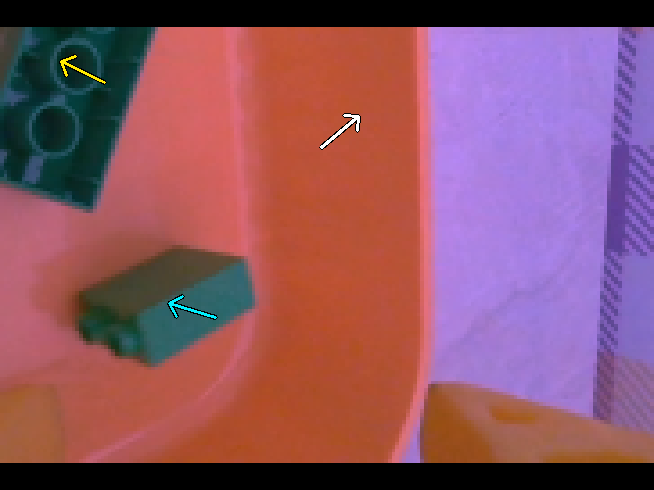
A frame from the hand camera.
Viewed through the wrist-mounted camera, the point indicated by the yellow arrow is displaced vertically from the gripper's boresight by 3.1 centimeters up.
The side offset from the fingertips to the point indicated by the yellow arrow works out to 4.3 centimeters to the left.
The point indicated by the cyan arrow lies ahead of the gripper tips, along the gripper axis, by 6.2 centimeters.
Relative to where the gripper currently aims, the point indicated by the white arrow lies 3.6 centimeters to the right and 0.7 centimeters up.
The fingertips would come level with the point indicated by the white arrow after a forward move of 11.0 centimeters.
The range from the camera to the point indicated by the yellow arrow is 15.3 centimeters.
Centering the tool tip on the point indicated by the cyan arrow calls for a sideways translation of 1.8 centimeters to the left.
